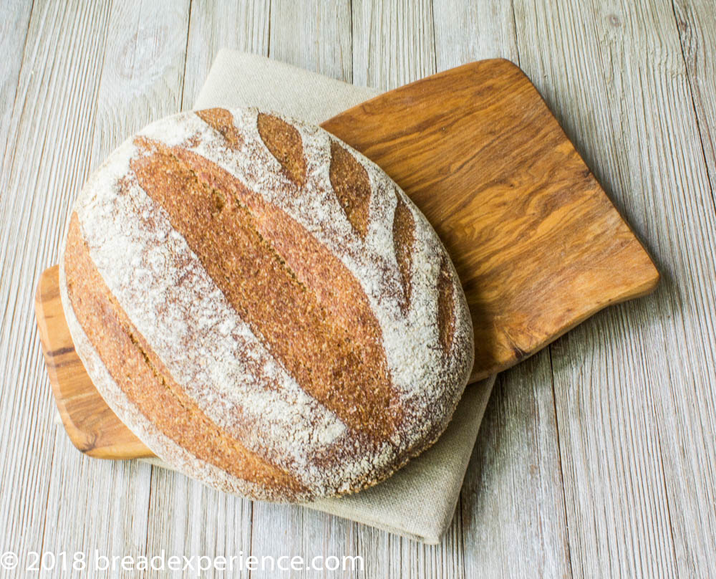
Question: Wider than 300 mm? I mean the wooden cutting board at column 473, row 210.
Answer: No.

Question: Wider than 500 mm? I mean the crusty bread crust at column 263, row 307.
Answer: No.

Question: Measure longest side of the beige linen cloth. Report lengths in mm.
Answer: 340 mm.

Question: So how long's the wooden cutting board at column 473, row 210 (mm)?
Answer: 385 mm.

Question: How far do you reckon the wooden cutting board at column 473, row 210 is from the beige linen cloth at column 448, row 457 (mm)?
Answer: 164 mm.

